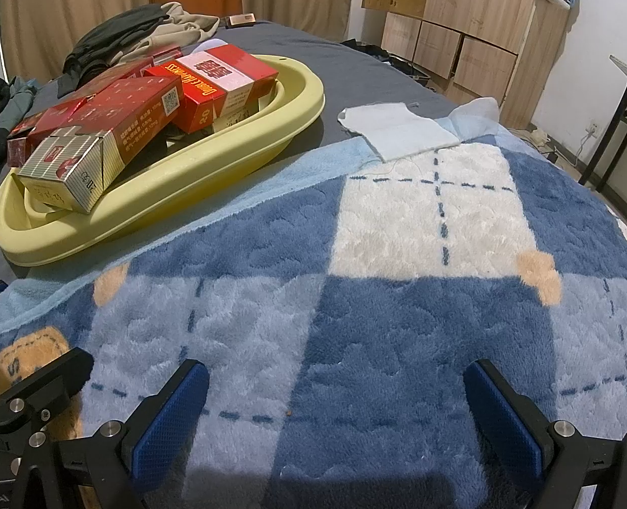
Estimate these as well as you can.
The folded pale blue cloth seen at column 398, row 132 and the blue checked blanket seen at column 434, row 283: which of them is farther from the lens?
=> The folded pale blue cloth
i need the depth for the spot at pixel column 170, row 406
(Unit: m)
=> Around 0.076 m
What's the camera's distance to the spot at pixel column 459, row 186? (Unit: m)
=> Around 0.179 m
